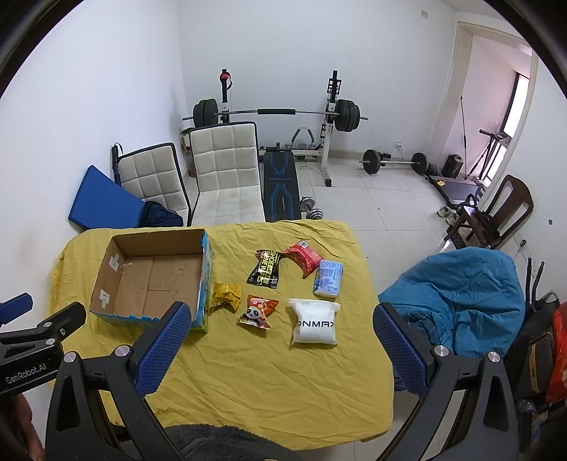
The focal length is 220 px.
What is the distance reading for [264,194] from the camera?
5.745 ft

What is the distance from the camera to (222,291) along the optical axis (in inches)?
20.93

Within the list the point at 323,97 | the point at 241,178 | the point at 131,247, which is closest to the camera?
the point at 131,247

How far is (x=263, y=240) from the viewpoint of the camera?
2.270ft

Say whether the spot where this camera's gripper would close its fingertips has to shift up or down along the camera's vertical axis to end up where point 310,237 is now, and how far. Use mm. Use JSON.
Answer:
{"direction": "up", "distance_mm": 49}

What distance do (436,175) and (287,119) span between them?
2117 millimetres

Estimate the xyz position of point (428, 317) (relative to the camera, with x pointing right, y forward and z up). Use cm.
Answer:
(58.2, 67.9, -29.9)

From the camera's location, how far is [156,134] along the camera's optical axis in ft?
4.529

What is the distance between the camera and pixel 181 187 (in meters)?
1.138

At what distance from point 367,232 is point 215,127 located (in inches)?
54.64

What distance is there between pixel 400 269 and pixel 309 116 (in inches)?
67.25

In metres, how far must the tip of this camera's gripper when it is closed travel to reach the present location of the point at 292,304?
0.409

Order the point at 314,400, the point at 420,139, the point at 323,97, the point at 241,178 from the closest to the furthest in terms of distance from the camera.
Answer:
the point at 314,400 → the point at 241,178 → the point at 323,97 → the point at 420,139

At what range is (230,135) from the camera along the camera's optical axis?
3.699 ft

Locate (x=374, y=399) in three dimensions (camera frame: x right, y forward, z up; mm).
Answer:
(225, 390, -383)

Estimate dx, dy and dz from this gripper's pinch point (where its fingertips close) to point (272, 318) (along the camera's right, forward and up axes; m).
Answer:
(-0.022, 0.405, -0.161)

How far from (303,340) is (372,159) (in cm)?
224.1

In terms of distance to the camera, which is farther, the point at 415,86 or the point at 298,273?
the point at 415,86

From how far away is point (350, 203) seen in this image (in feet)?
6.400

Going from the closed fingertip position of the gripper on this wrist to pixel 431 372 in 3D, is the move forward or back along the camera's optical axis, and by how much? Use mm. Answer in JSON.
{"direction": "back", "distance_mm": 70}

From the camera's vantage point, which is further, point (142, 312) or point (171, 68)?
point (171, 68)

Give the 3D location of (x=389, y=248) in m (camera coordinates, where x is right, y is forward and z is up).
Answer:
(0.884, 1.622, -0.055)

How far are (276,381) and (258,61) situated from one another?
2292 mm

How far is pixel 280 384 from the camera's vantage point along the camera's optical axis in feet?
1.407

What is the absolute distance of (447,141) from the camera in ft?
6.945

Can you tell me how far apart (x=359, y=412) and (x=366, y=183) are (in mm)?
2209
